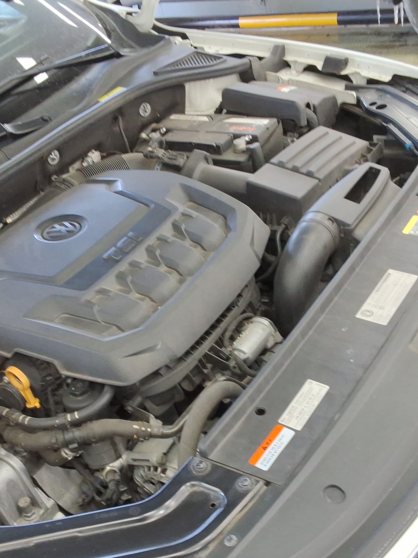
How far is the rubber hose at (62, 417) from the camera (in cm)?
116.2
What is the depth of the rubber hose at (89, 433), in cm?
115.8
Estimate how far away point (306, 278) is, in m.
1.188
